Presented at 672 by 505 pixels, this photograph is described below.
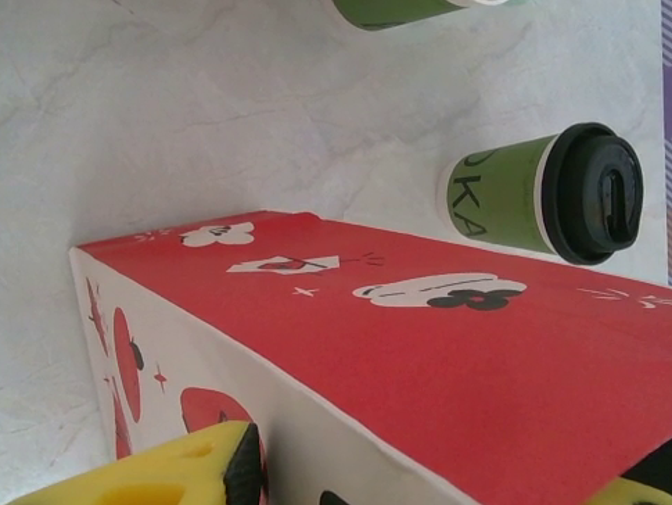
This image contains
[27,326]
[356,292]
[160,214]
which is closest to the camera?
[356,292]

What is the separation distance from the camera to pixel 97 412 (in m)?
0.28

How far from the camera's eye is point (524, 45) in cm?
46.6

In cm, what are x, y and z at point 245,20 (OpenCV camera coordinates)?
(-5.3, -13.7, 31.8)

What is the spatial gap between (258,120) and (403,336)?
248mm

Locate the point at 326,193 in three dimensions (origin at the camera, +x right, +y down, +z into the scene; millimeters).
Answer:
(-7, -39, 358)

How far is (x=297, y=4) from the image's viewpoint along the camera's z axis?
13.26 inches

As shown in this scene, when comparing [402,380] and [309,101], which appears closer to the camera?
[402,380]

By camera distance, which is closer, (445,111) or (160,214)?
(160,214)

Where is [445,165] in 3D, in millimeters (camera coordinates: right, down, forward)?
(84, -67, 419)

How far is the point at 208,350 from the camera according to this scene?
117mm

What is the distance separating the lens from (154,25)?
0.29m

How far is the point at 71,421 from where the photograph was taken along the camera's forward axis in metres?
0.28

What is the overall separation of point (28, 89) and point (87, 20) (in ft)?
0.15

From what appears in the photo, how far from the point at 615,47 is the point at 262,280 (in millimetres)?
543

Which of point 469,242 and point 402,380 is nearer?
point 402,380

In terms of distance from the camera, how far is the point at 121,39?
27.9 cm

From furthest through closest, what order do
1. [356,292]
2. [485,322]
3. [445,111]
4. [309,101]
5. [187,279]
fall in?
[445,111]
[309,101]
[187,279]
[356,292]
[485,322]

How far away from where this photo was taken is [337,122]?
360 millimetres

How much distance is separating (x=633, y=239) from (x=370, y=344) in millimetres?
302

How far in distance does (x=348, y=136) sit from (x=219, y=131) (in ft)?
0.30

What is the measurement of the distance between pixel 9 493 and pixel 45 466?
0.02m

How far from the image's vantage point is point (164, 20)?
0.29 meters
